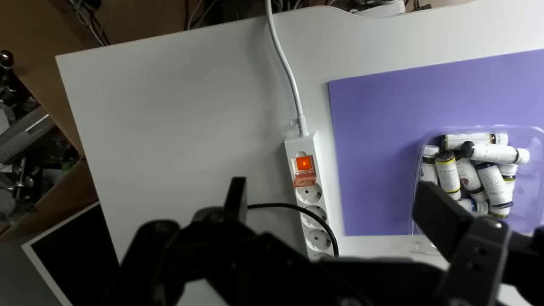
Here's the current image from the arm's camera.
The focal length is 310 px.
Question: Is pixel [469, 155] further back in the scene than pixel [219, 39]?
Answer: no

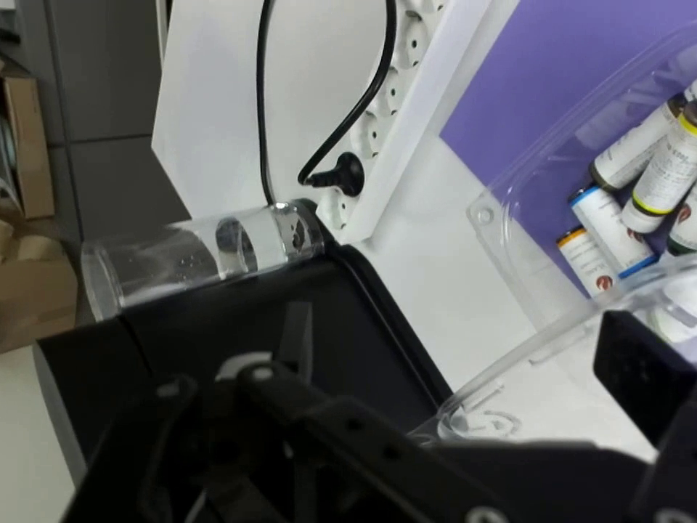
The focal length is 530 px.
Question: Is pixel [608, 380] further back in the scene than pixel [396, 461]?
Answer: yes

